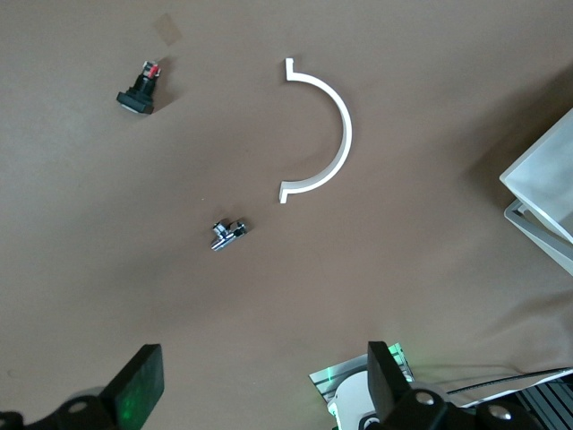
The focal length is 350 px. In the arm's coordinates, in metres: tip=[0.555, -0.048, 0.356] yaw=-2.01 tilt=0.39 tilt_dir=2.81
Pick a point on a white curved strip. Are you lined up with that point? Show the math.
White curved strip: pixel (295, 187)
Where the gripper would land: (269, 145)
Gap right in the image ≈ 0.036 m
Gap up in the image ≈ -0.057 m
Image right, in the arm's axes = (cos(yaw), sin(yaw)) = (cos(-2.01), sin(-2.01)) = (-0.425, -0.905)
Image up, in the arm's axes = (-sin(yaw), cos(yaw)) = (0.905, -0.425)
Move = gap right * image right + gap up * image up = 0.036 * (-0.425, -0.905) + (-0.057) * (0.905, -0.425) = (-0.067, -0.008) m
Goal = tip + move = (0.555, -0.048) + (-0.067, -0.008) = (0.488, -0.056) m
Length of the move = sqrt((-0.067)^2 + (-0.008)^2) = 0.067 m
Lined up (within 0.02 m)? 0.067 >= 0.02, so no
